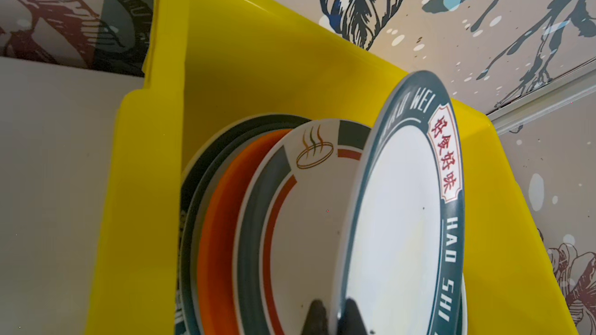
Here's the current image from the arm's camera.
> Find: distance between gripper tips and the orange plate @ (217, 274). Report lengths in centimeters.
roughly 7.5 cm
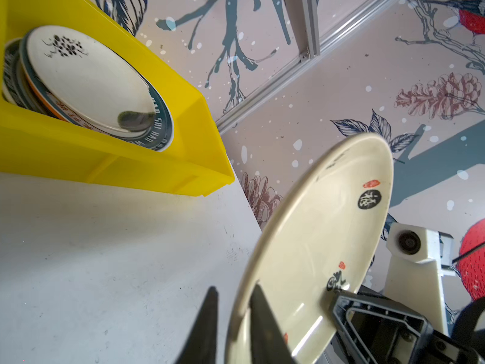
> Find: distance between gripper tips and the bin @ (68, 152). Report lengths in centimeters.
roughly 21.4 cm
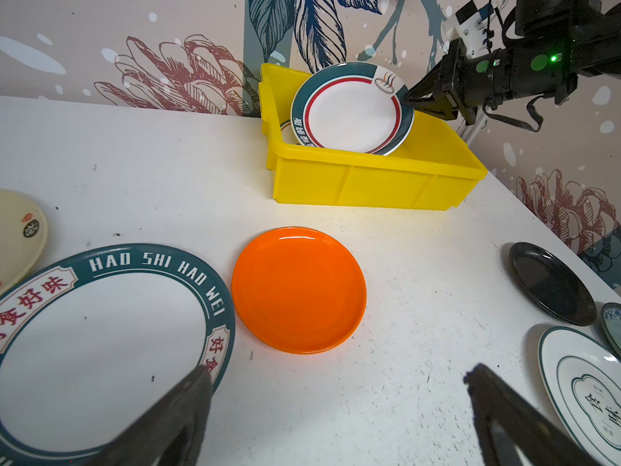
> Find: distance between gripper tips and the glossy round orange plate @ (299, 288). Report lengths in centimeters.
roughly 21.2 cm
